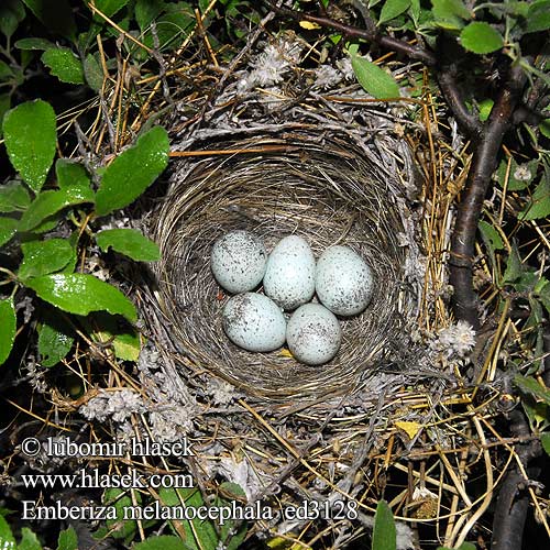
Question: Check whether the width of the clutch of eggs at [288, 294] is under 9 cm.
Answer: yes

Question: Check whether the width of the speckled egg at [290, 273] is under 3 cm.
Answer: yes

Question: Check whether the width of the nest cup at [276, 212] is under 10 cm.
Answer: yes

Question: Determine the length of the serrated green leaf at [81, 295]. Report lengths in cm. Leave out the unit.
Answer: 2.6

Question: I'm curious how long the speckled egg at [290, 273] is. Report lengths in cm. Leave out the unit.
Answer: 2.3

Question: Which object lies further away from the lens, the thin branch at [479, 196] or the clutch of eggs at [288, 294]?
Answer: clutch of eggs

